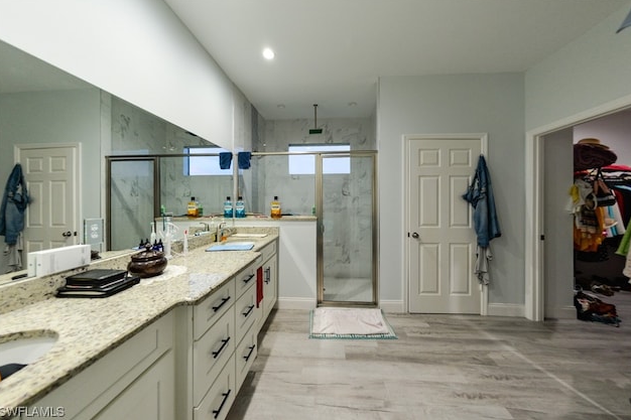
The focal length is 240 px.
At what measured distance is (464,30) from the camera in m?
2.05

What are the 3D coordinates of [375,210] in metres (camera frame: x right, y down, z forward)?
(0.76, 0.00, 3.04)

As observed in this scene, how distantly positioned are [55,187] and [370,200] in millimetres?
2745

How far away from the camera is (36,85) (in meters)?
1.04

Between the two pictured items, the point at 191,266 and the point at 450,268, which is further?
the point at 450,268

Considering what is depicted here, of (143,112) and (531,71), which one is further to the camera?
(531,71)

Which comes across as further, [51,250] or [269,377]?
[269,377]

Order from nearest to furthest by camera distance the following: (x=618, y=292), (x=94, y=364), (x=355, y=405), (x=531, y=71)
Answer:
(x=94, y=364)
(x=355, y=405)
(x=531, y=71)
(x=618, y=292)

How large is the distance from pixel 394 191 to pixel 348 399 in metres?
2.07

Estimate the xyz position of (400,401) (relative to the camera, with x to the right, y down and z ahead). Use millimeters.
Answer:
(559, 1253, 1579)

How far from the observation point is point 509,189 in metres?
2.74

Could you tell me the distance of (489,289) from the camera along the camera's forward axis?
2772 mm

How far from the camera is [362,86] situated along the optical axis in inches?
120

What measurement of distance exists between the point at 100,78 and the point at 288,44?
5.00 feet

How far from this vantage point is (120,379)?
75 centimetres

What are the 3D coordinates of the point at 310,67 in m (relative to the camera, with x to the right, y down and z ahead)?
(-0.05, -1.53, 2.61)

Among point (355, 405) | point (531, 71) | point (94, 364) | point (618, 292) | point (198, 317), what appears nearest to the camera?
point (94, 364)

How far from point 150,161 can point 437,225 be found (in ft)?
9.44

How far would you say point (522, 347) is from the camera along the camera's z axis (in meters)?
2.14

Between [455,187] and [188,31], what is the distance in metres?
3.06

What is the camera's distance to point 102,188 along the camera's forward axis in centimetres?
134

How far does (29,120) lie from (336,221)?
2.67 meters

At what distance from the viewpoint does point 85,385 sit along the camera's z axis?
637 millimetres
